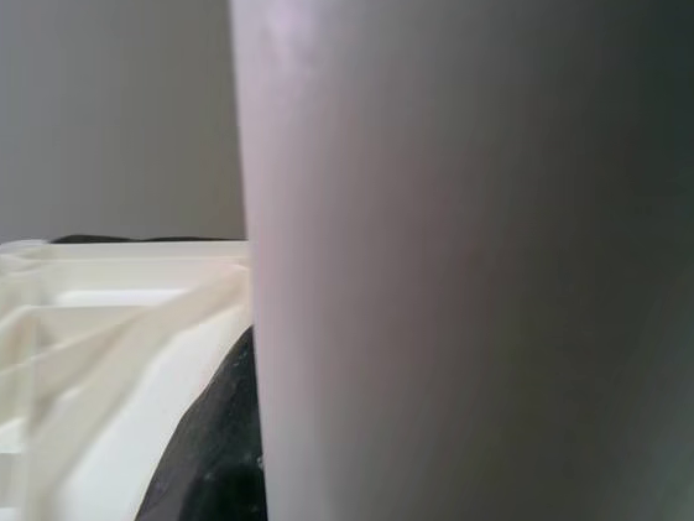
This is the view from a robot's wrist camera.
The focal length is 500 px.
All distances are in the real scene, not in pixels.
**Can you measure the spot at pixel <337, 361> to the spot at pixel <325, 347>?**
0.002 m.

**Distance of the spot at pixel <488, 58> from the lens?**
0.049 m.

**What's the 3D distance the spot at pixel <565, 401> to the spot at pixel <488, 58>?**
0.039 m.

**What distance separates the spot at pixel <558, 29> from the camera?**
0.047 m.

**Find the depth of the spot at pixel <565, 401>.**
0.057 m.

**Give the depth of the spot at pixel <343, 386> relative to the camera.**
0.062 m.

**What's the camera depth reading for the spot at pixel <337, 361>?**
0.061 m.

**What's the z-distance of the spot at pixel <509, 203> from the camera?**
0.051 m.

